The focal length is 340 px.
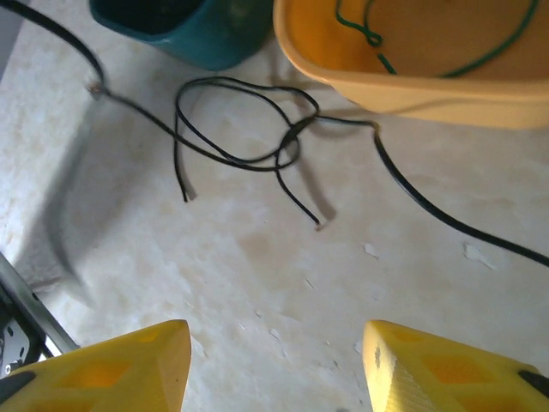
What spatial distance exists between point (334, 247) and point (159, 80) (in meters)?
0.232

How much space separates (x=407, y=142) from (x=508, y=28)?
7.3cm

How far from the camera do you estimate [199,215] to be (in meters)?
0.263

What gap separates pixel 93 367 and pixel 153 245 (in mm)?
223

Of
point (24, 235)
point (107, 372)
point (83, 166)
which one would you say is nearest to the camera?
point (107, 372)

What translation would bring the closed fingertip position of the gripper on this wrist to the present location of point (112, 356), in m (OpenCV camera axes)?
(-0.035, -0.004, -0.023)

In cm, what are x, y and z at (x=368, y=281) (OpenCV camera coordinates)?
(5.3, 4.1, 19.1)

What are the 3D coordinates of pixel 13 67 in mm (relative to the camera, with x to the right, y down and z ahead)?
(-389, -211, 496)

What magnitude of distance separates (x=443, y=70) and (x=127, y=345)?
0.199m

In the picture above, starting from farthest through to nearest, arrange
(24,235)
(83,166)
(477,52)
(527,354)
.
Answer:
(24,235) > (83,166) > (477,52) > (527,354)

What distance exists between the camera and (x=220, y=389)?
228 millimetres

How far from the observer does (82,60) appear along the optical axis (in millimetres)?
396

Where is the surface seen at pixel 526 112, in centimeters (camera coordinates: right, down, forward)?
(10.2, -4.0, 13.6)

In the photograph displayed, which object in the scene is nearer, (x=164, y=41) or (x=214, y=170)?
(x=164, y=41)

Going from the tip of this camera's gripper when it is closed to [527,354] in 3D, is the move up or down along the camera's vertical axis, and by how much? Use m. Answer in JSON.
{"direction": "down", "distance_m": 0.030}

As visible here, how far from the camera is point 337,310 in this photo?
7.75 inches

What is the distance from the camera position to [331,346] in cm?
19.5

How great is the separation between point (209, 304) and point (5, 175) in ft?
1.286

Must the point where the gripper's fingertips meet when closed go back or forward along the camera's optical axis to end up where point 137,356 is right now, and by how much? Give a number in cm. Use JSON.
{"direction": "back", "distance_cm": 2.3}

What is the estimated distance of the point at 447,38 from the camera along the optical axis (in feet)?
0.613

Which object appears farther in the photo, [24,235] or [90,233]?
[24,235]

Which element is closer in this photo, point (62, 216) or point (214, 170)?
point (214, 170)

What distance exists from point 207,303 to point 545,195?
211 millimetres

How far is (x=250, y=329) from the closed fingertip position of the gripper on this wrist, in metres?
0.139

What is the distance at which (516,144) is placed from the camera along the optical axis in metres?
0.165

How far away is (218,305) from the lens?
0.787 ft

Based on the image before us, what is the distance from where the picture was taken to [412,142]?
0.191 m
